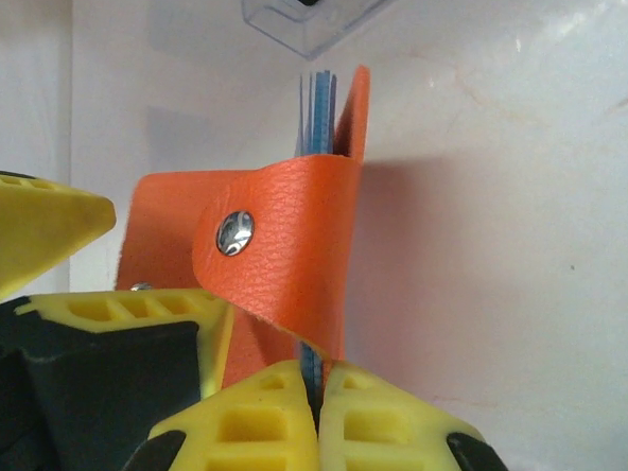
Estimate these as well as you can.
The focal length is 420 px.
Question: Is pixel <166, 50> farther from the camera than pixel <436, 117>, or is it the other way around?
Answer: pixel <166, 50>

